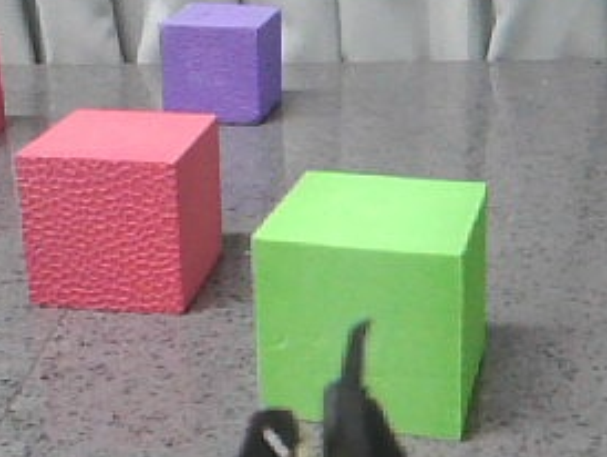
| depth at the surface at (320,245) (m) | 0.308 |
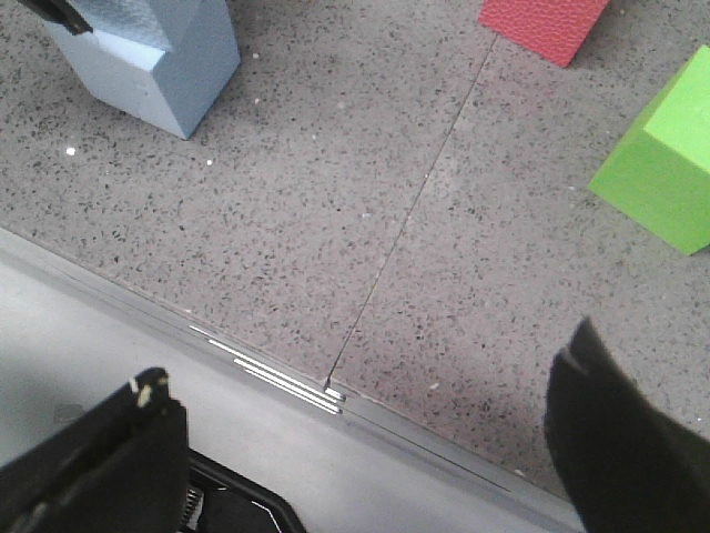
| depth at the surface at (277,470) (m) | 1.067 |
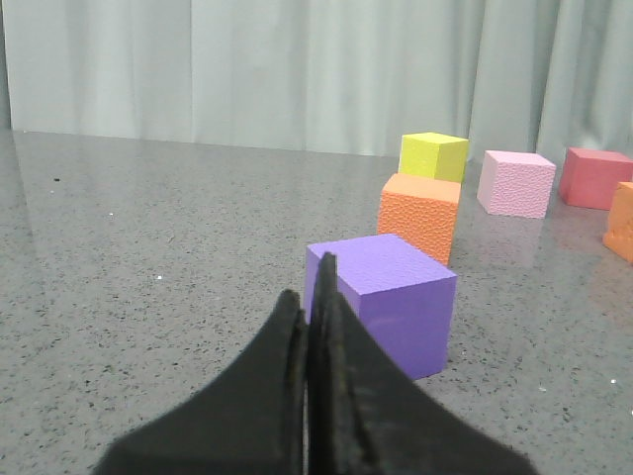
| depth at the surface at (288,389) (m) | 0.079 |
